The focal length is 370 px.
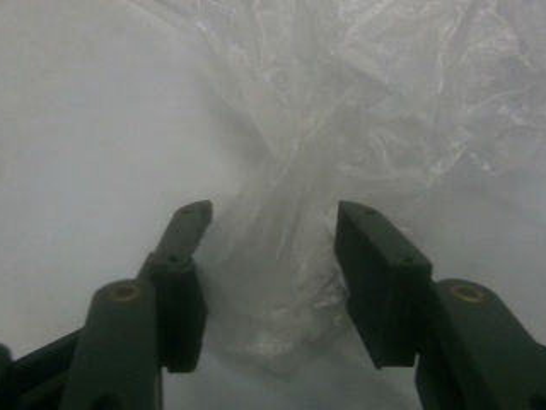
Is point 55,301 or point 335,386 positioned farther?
point 55,301

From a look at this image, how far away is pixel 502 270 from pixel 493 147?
0.125 feet

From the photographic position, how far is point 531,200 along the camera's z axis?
0.120m

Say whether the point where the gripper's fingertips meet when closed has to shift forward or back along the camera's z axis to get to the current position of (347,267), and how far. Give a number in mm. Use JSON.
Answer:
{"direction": "back", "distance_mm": 20}

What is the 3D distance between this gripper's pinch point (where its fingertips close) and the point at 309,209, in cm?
1.3

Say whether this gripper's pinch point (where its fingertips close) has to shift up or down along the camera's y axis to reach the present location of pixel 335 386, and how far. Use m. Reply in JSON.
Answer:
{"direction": "down", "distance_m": 0.039}

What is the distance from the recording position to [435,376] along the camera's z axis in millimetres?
67

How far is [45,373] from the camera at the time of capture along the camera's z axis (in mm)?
58

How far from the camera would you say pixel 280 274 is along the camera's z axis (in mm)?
103

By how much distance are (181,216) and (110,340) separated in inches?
1.55

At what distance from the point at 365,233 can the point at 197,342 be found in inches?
1.71

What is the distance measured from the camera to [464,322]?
6.3 cm

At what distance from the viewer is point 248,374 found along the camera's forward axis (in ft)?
0.307

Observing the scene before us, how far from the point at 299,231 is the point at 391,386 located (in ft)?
0.151

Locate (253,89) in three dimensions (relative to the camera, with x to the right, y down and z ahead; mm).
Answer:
(-7, -43, 138)

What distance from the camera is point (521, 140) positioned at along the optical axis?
0.123m

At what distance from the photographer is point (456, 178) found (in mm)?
119

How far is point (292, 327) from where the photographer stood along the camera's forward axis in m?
0.096

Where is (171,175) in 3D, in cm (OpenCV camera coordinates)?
(-3.3, -1.0, 11.8)

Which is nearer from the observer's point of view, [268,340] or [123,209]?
[268,340]

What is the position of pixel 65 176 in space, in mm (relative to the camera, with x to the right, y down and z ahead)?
(-75, -10, 129)

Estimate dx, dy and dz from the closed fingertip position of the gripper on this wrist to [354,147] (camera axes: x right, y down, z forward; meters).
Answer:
(0.027, -0.026, 0.014)

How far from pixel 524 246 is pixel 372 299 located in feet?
0.263

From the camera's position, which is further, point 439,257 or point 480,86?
point 480,86

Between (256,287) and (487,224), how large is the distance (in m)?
0.069

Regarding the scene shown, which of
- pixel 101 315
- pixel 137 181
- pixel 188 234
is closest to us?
pixel 101 315

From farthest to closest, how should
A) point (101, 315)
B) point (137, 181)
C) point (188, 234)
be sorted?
1. point (137, 181)
2. point (188, 234)
3. point (101, 315)
